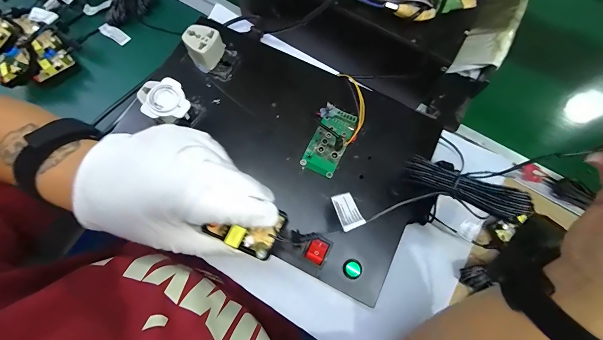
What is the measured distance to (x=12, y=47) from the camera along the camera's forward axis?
1.254ft

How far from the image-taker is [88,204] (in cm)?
18.3

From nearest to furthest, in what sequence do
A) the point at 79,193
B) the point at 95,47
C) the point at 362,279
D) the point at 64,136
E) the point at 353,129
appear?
the point at 79,193, the point at 64,136, the point at 362,279, the point at 353,129, the point at 95,47

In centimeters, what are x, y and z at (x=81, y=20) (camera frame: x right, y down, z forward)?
(-33.9, -23.0, 44.5)

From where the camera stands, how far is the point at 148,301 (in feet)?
0.831

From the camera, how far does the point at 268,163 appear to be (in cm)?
32.7

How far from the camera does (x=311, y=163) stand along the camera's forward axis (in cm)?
32.9

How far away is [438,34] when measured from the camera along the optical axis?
1.052 feet

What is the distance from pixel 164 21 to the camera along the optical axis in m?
0.448

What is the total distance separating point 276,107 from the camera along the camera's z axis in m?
0.354

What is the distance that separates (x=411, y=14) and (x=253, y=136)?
0.219m

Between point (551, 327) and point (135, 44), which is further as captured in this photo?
point (135, 44)

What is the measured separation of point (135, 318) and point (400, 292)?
0.267 metres

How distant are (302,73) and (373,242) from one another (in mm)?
219

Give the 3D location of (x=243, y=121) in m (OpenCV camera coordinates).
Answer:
(-0.069, -0.058, 0.345)

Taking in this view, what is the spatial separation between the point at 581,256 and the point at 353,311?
0.220m

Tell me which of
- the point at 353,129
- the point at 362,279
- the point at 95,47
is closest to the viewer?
the point at 362,279

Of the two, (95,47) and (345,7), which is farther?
(95,47)

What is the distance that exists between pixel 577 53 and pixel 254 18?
47.3 centimetres

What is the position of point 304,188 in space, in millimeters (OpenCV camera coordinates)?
(4, 21, 324)

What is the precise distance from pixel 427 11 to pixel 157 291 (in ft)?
1.298

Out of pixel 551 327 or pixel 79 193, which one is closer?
pixel 79 193

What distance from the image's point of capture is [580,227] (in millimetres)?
195
